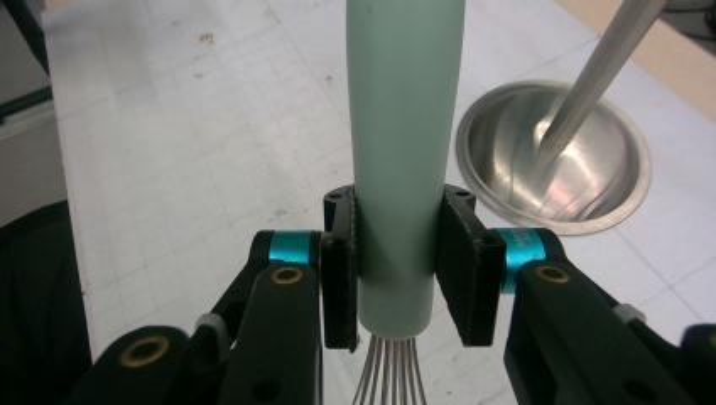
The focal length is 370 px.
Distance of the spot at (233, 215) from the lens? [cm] About 29.5 centimeters.
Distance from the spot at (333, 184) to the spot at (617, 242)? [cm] Estimated: 21.2 centimeters.
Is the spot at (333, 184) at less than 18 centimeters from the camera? no
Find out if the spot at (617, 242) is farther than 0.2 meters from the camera yes
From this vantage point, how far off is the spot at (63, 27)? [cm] Looks like 43.0 centimeters.
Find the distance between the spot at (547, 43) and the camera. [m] 0.342 meters, roughly.
